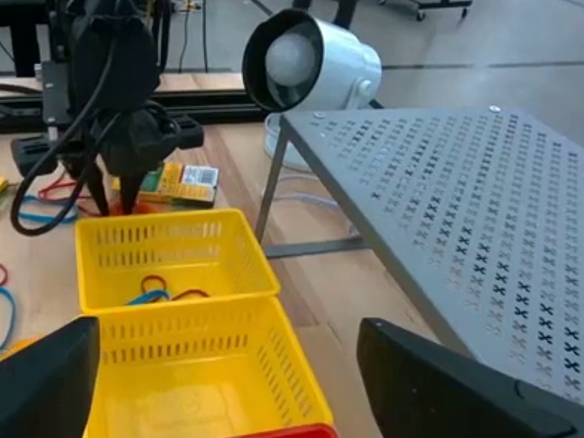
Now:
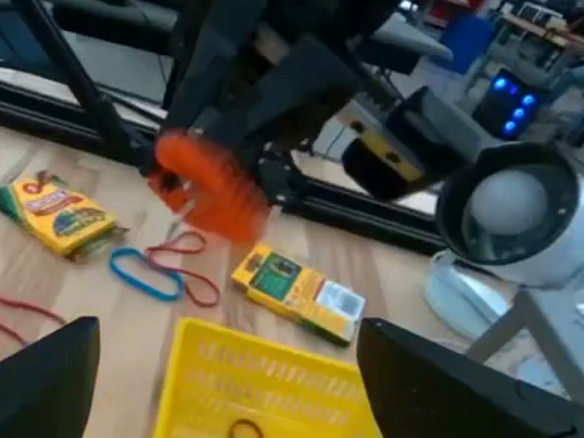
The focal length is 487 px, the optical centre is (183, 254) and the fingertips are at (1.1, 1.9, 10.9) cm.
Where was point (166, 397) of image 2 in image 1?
[79, 269]
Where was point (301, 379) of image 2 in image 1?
[180, 233]
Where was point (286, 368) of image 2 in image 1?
[167, 229]
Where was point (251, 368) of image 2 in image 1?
[140, 239]
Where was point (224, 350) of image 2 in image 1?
[116, 233]
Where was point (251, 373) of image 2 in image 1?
[141, 242]
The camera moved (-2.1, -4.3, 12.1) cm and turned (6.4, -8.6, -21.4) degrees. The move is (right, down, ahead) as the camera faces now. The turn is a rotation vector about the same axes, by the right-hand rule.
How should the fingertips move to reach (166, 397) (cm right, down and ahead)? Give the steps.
Same point in image 1: (79, 269)
Lens distortion: small
With the camera's turn undone = (79, 269) rotated by (-6.4, 8.6, 21.4) degrees = (143, 297)
Parallax in y = 297 − 397 = -100 px
Pixels from centre = 297 − 254 = 43 px
Depth = (focal length × move down − pixels from centre × move ahead) / parallax = (487 × (-4.3) − 43 × 12.1) / (-100) = (-2094.1 − 520.3) / (-100) = -2614.4 / (-100) = 26.1 cm
Right of the camera = (x − centre x) × depth / focal length = (166 − 183) × 26.1 / 487 = -0.9 cm
Down from the camera = (y − centre y) × depth / focal length = (397 − 254) × 26.1 / 487 = 7.7 cm
From the fingertips = (right, down, depth) − fingertips = (-0.9, 7.7, 26.1) − (1.1, 1.9, 10.9) = (-2.0, 5.8, 15.2) cm
Between the fingers? no
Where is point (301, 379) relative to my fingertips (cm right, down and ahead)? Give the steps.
Same point in image 1: (180, 233)
Lens distortion: small
With the camera's turn undone = (180, 233) rotated by (-6.4, 8.6, 21.4) degrees = (250, 300)
Parallax in y = 300 − 379 = -79 px
Pixels from centre = 300 − 254 = 46 px
Depth = (focal length × move down − pixels from centre × move ahead) / parallax = (487 × (-4.3) − 46 × 12.1) / (-79) = (-2094.1 − 556.6) / (-79) = -2650.7 / (-79) = 33.6 cm
Right of the camera = (x − centre x) × depth / focal length = (301 − 183) × 33.6 / 487 = 8.1 cm
Down from the camera = (y − centre y) × depth / focal length = (379 − 254) × 33.6 / 487 = 8.6 cm
From the fingertips = (right, down, depth) − fingertips = (8.1, 8.6, 33.6) − (1.1, 1.9, 10.9) = (7.0, 6.7, 22.7) cm
Between the fingers? no
